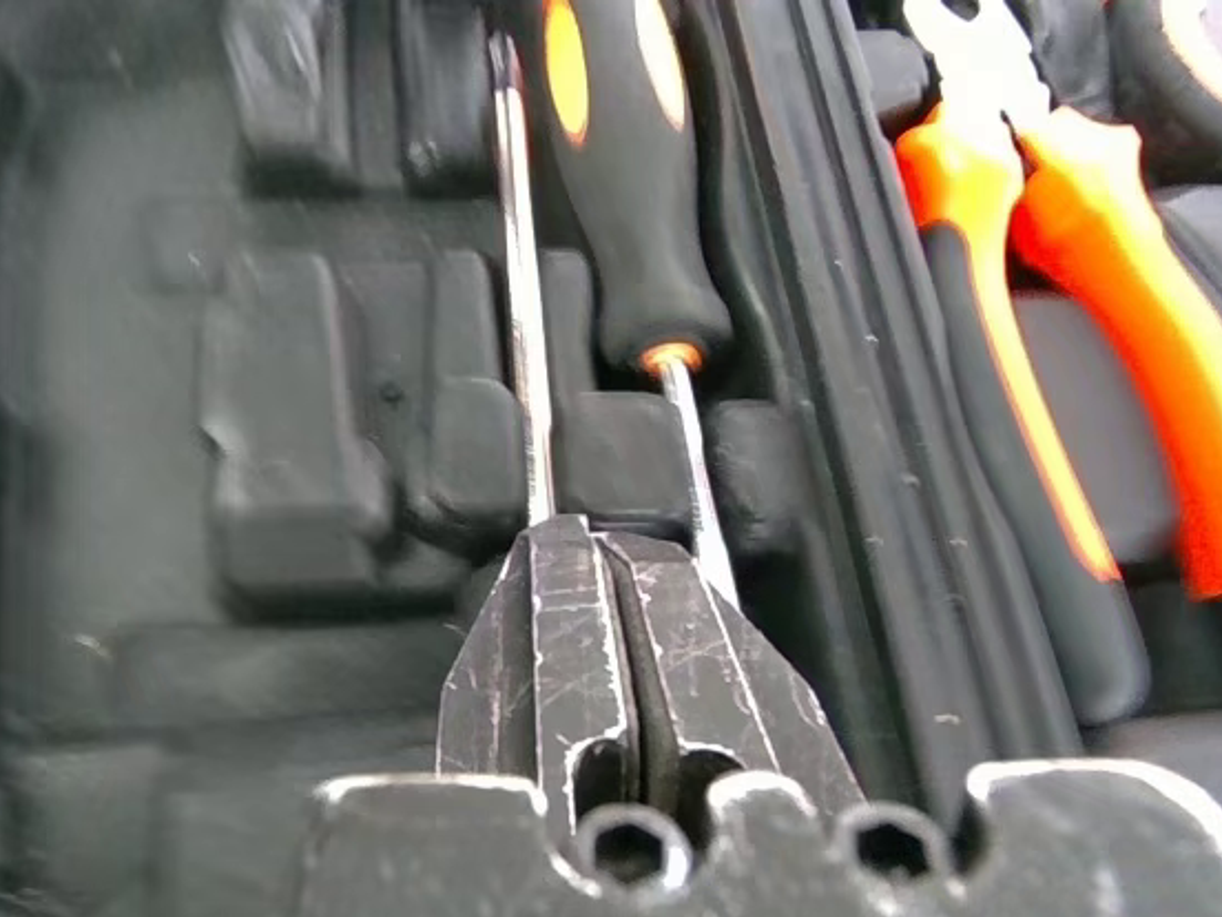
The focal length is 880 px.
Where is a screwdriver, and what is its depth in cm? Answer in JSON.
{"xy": [618, 109], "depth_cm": 14.9}
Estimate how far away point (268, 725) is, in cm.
11.9
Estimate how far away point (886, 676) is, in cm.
11.4
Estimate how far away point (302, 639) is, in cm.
12.4
